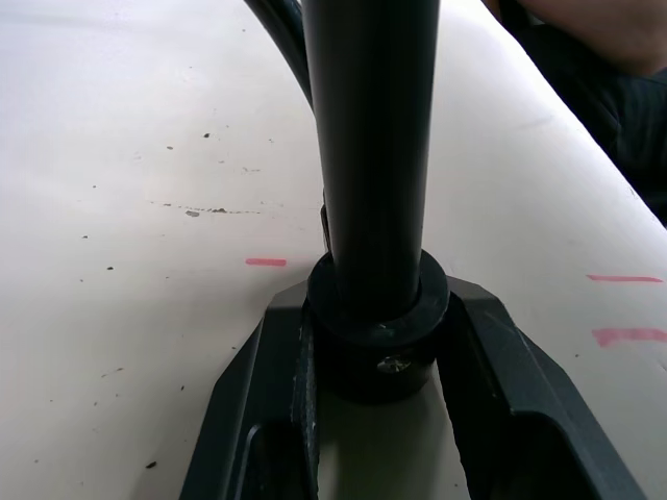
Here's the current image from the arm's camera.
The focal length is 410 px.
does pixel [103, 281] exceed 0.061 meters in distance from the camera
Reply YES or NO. YES
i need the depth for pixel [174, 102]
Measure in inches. 7.1 inches
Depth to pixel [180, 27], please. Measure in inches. 9.4 inches
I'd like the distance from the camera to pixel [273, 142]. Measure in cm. 16.2 centimeters
